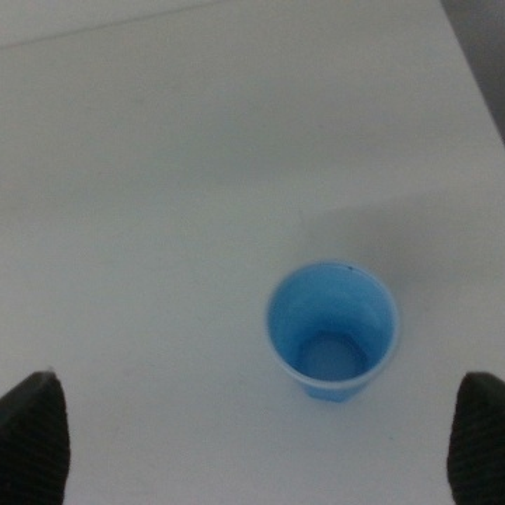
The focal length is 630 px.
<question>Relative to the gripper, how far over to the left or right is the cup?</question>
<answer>It's 2.4 in right.</answer>
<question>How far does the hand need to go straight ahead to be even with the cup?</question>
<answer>I'd say 10.2 in.</answer>
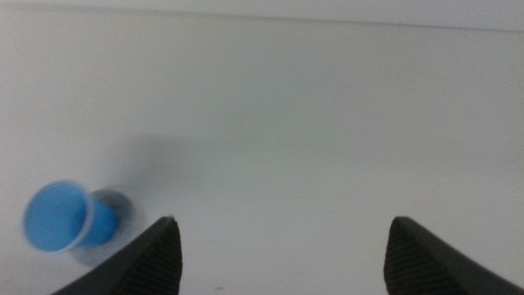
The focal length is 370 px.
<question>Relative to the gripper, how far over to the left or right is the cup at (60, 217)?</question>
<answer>It's 8.3 in left.</answer>
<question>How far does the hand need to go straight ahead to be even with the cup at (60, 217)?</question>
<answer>I'd say 8.9 in.</answer>
